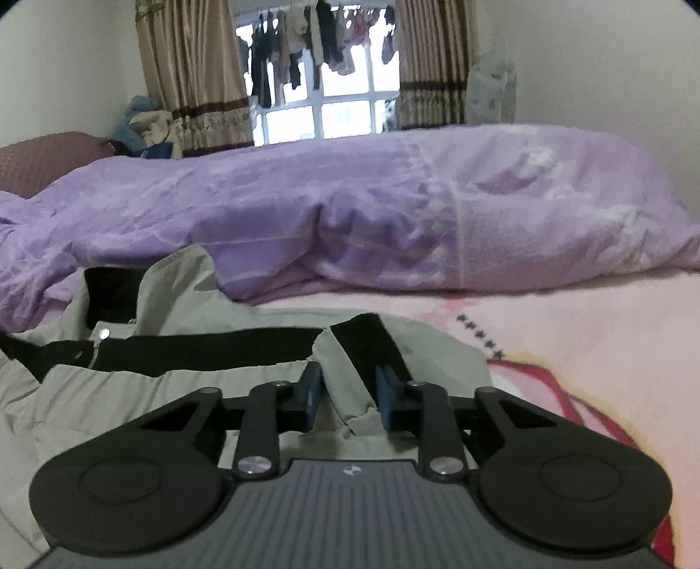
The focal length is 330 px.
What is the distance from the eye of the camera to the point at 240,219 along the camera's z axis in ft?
1.084

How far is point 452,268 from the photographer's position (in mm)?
275

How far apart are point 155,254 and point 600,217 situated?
0.486m

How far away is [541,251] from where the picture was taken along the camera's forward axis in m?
0.259

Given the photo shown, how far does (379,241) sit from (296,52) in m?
3.023

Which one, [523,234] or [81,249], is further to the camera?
[81,249]

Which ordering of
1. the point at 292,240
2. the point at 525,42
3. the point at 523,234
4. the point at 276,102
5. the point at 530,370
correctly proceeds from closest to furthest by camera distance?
the point at 530,370 → the point at 523,234 → the point at 292,240 → the point at 525,42 → the point at 276,102

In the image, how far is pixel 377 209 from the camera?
0.949 ft

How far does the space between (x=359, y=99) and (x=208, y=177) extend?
10.584 feet

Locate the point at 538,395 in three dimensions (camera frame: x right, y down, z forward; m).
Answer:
(0.110, 0.059, 0.168)

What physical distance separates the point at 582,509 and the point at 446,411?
1.81 inches

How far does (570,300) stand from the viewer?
0.823ft

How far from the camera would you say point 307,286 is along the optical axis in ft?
0.993

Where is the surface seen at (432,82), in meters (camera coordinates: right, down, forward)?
(0.549, -1.512, 1.906)

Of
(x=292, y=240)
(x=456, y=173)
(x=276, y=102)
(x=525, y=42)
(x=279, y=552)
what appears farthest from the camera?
(x=276, y=102)

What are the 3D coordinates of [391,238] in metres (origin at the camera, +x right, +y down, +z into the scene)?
(0.033, -0.052, 0.286)

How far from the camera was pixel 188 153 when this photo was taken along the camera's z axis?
6.105 feet

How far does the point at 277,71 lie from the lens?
250.5cm

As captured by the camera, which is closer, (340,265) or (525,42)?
(340,265)

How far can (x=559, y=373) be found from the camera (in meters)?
0.182

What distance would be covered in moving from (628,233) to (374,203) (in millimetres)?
273

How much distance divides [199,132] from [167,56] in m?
0.721

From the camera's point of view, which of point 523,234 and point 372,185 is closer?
point 523,234
